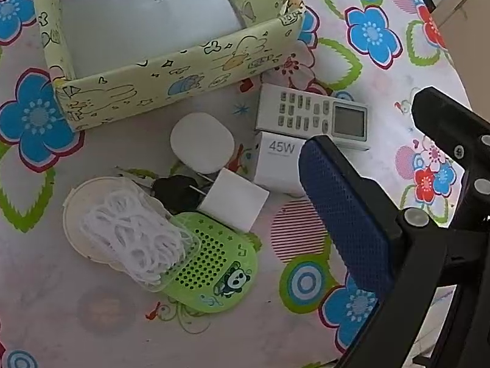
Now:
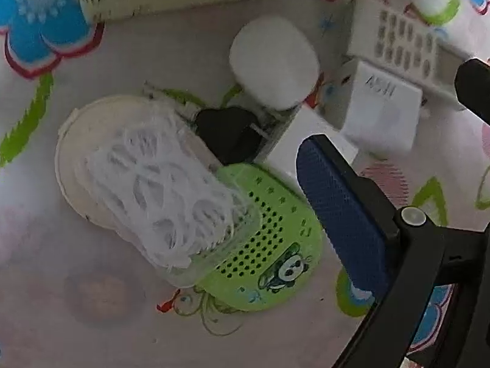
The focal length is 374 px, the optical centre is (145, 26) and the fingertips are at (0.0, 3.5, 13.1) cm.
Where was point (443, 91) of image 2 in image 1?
[345, 140]
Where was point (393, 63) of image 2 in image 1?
[294, 128]
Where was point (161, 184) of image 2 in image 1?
[132, 228]
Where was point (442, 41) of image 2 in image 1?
[340, 103]
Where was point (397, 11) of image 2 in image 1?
[297, 89]
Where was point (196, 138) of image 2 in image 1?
[153, 198]
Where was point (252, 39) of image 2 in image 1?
[184, 130]
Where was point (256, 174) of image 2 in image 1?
[199, 217]
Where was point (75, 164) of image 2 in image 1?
[76, 223]
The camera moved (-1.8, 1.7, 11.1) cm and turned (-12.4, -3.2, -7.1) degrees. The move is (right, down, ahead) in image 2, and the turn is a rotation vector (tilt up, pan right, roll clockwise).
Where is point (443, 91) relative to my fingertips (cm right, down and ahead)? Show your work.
Match in image 1: (345, 140)
Lens distortion: too large to triangulate
Estimated depth: about 19.6 cm
Right of the camera: about 20.7 cm
Down from the camera: about 4.5 cm
Offset = (right, down, depth) - fingertips = (20.7, 4.5, 19.6) - (0.0, 3.5, 13.1) = (20.7, 1.0, 6.5) cm
Between the fingers? no
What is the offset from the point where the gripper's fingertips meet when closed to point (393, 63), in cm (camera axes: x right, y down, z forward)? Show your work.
Match in image 1: (294, 128)
Lens distortion: too large to triangulate
Estimated depth: about 20.1 cm
Right of the camera: about 15.9 cm
Down from the camera: about 2.4 cm
Offset = (right, down, depth) - fingertips = (15.9, 2.4, 20.1) - (0.0, 3.5, 13.1) = (15.9, -1.1, 7.0) cm
Between the fingers? no
